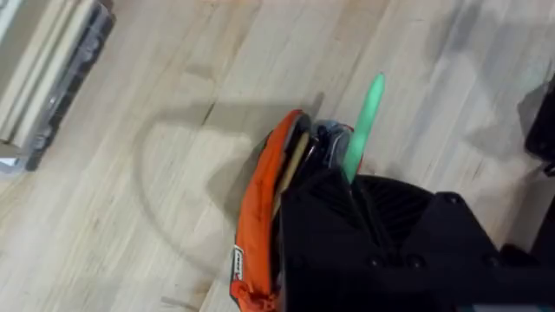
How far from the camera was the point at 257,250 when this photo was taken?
0.282 m

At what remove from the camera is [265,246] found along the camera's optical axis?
0.278m

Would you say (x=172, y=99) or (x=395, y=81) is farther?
(x=395, y=81)

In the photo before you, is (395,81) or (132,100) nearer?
(132,100)

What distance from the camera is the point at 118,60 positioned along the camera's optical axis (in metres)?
0.364

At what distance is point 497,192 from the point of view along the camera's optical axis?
0.413m

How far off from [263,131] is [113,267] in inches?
8.96

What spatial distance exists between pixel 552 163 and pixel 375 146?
0.796ft

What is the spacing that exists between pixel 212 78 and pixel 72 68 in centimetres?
14.3

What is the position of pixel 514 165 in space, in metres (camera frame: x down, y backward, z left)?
(0.009, -0.418, -0.318)

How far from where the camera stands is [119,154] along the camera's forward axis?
358 millimetres

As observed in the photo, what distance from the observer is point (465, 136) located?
1.350 ft

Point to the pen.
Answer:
[364,121]

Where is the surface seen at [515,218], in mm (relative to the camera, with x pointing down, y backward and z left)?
(78, -415, -316)

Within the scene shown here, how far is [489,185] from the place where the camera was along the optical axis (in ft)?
1.352

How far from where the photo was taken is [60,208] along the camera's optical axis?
347 millimetres

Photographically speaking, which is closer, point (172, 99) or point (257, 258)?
point (257, 258)

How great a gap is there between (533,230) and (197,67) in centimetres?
48.1
